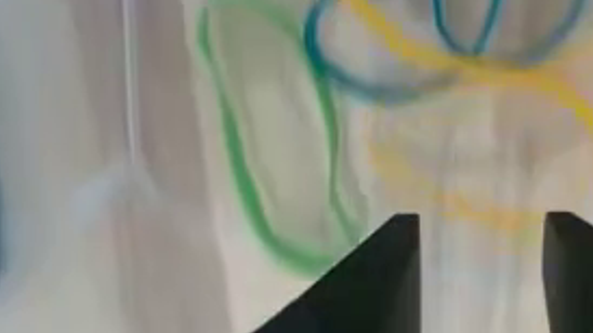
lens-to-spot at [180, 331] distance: 8.5 inches
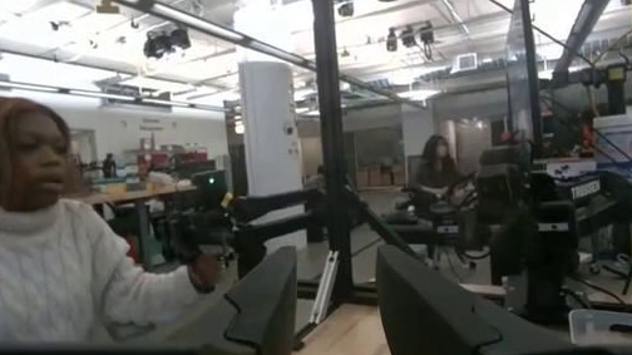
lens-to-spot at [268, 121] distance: 137.2 inches
